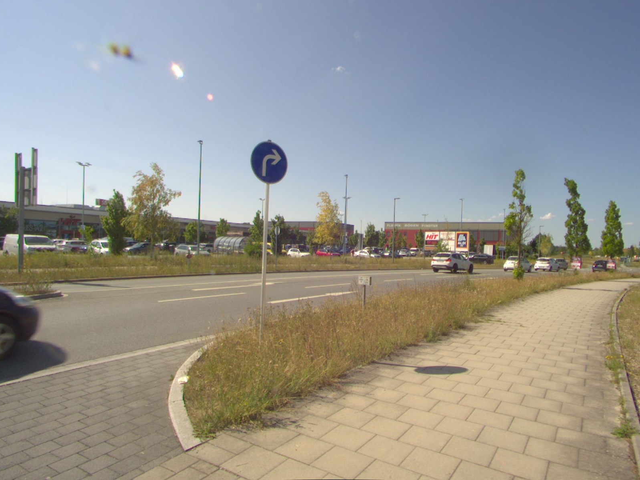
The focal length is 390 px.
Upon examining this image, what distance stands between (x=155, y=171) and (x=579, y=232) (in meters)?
29.9

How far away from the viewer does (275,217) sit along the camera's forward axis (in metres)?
42.3

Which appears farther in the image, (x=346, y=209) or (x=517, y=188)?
(x=346, y=209)

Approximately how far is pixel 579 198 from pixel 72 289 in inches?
1233

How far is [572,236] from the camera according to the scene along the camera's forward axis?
28077 millimetres

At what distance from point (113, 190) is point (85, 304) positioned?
23468 mm

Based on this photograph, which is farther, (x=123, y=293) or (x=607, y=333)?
(x=123, y=293)

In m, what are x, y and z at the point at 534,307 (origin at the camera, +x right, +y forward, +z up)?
(6.42, 11.50, -1.92)

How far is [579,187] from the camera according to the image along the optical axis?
93.0 feet

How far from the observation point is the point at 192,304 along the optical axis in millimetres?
10311

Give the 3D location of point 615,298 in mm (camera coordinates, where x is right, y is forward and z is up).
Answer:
(11265, 14589, -2136)

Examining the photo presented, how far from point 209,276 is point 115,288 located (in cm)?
628

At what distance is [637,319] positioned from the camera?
932 cm

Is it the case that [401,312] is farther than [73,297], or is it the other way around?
[73,297]

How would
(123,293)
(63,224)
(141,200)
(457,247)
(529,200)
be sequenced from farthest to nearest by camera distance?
(63,224)
(457,247)
(141,200)
(529,200)
(123,293)

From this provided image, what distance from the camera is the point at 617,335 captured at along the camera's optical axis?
7006 millimetres

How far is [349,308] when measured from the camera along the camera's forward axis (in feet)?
29.6

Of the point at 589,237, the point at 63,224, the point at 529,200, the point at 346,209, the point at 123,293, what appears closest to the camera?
the point at 123,293

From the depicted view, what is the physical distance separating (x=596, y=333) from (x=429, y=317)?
3.42 m

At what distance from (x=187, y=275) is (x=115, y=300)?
910cm

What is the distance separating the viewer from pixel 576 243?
91.6 ft

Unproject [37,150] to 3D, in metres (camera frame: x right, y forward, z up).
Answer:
(-10.56, 15.16, 3.23)

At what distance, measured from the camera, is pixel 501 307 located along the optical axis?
37.2ft
